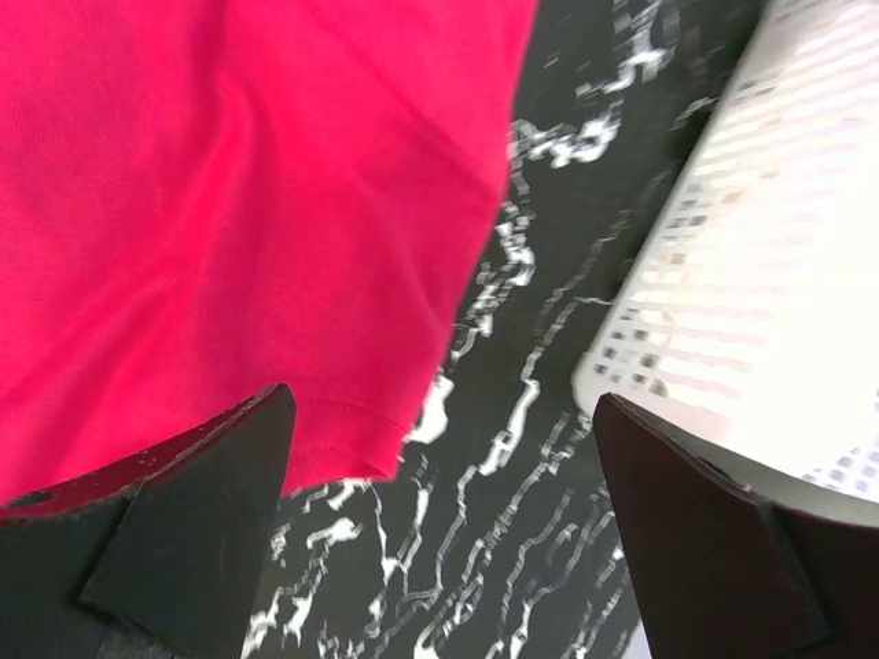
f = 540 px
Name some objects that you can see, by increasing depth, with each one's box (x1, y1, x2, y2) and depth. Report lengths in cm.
- red cloth: [0, 0, 536, 501]; 16.6 cm
- white perforated plastic basket: [574, 0, 879, 497]; 25.1 cm

